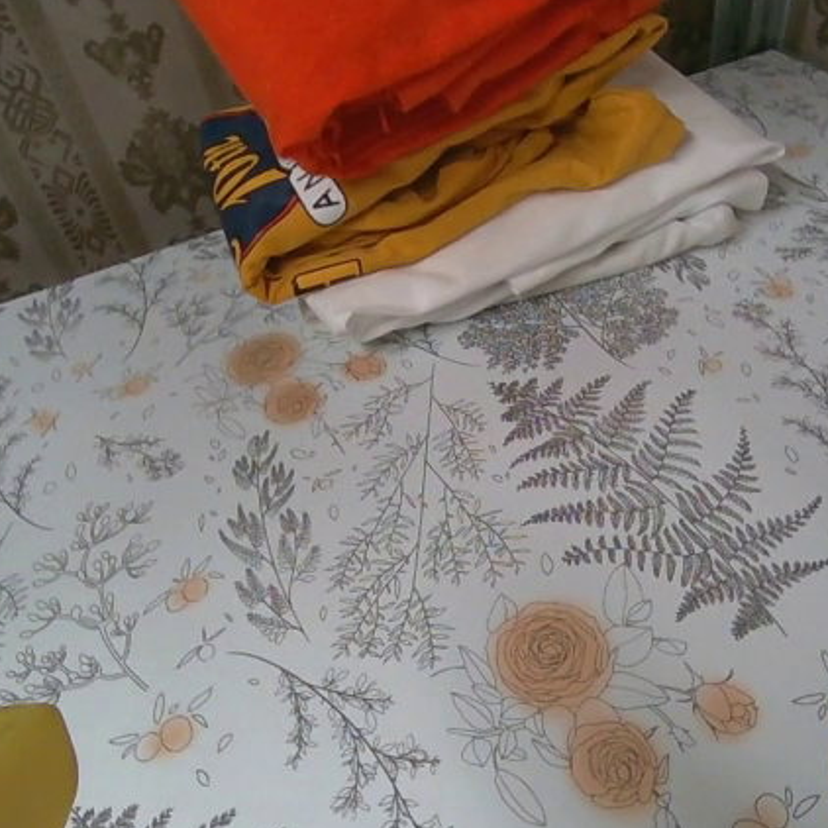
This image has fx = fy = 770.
The remaining forward travel before the fingers are even with the orange cloth at 363,67 is 0.251 m.
The horizontal and vertical correction to target the orange cloth at 363,67 is 0.030 m to the left and 0.079 m up.
